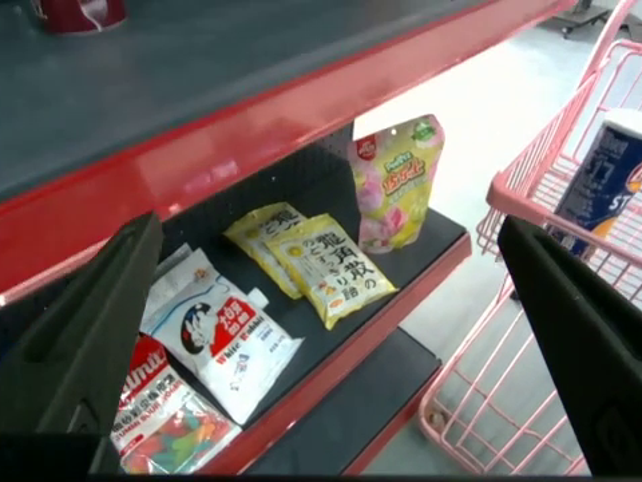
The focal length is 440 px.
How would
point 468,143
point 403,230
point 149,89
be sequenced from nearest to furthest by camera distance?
point 149,89
point 403,230
point 468,143

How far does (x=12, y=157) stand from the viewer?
21.0 cm

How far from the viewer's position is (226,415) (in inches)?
20.86

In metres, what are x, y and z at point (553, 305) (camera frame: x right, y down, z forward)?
(0.054, 0.015, 0.105)

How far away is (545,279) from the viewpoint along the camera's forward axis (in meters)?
0.108

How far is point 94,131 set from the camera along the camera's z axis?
0.743 ft

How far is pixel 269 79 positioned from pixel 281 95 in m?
0.013

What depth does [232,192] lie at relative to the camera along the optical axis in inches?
28.36

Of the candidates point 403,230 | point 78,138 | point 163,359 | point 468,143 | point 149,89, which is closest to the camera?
point 78,138

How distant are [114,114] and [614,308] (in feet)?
0.800

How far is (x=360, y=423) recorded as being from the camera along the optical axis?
899mm

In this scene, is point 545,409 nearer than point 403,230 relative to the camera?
No

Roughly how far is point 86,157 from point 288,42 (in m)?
0.165

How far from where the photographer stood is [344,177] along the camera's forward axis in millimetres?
870

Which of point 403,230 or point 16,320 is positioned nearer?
point 16,320

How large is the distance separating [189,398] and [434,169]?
0.496 meters

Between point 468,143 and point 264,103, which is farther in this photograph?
point 468,143

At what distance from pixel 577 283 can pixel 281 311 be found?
1.824 feet

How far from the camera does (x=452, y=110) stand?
227.4 cm

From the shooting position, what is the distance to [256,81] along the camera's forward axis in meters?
0.261

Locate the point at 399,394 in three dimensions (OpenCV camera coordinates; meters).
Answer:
(0.167, 0.333, 0.949)

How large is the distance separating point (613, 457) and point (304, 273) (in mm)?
581

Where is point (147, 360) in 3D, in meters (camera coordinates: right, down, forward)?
(-0.213, 0.147, 0.523)
